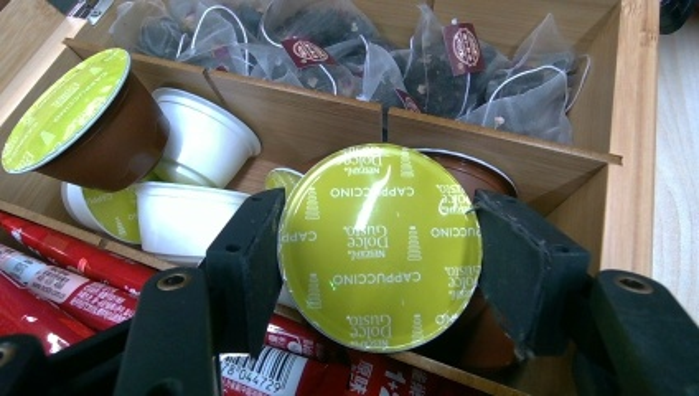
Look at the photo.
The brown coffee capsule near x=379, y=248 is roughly 4.7cm across.
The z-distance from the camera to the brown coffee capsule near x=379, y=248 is 7.9cm.
